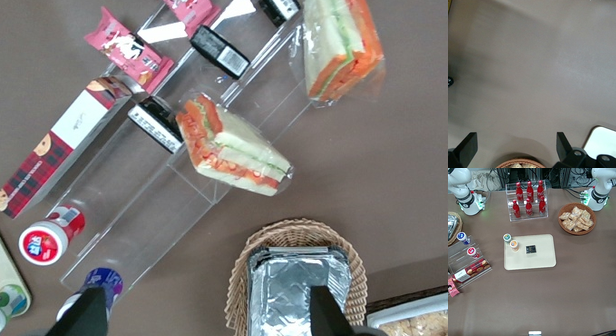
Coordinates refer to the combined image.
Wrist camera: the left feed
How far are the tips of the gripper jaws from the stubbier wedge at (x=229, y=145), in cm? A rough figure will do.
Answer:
about 19 cm
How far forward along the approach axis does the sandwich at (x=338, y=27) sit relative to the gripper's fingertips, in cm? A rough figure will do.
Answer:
about 19 cm
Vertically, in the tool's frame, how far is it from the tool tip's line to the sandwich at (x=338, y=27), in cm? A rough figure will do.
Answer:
16 cm up
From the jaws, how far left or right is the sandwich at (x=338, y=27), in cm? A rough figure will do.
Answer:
11 cm to the right
